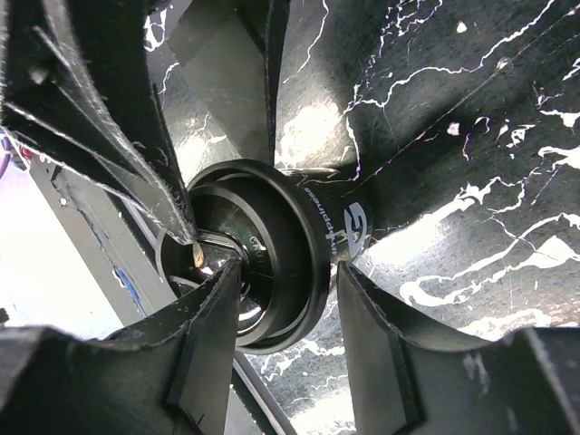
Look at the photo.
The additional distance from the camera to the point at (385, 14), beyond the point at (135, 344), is 129 mm.
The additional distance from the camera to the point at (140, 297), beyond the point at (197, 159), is 99 mm.
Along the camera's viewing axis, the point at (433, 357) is 46 mm out.
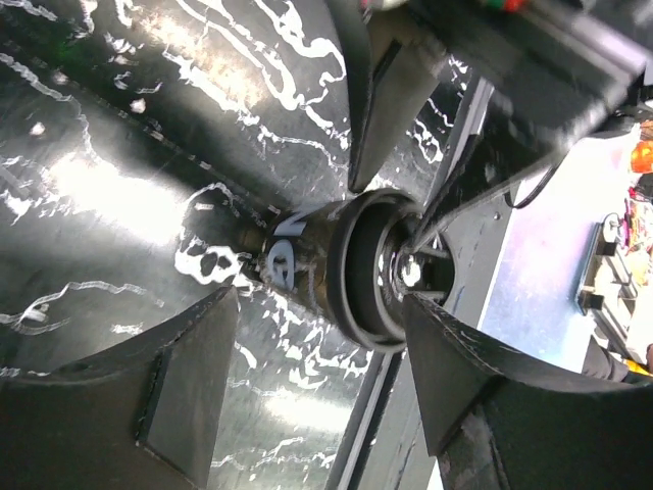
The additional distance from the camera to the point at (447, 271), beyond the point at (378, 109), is 70 mm.
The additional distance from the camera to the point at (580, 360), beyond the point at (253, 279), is 479 mm.
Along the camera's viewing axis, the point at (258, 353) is 281 mm out.
